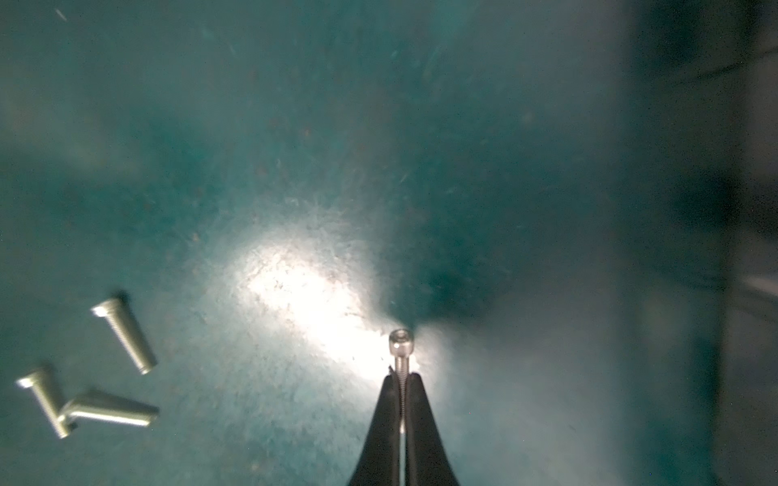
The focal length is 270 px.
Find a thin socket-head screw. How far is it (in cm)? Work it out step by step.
Location: (109, 309)
Edges: (103, 301), (154, 365)
Apparent span = sqrt((154 - 103)^2 + (365 - 301)^2) = 82 px
True span ≈ 3.5 cm
Depth = focal length * true span / apparent span = 270 * 3.5 / 82 = 11.5 cm
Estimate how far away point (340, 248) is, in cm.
11.2
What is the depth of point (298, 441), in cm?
13.2
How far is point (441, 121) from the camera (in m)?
0.100
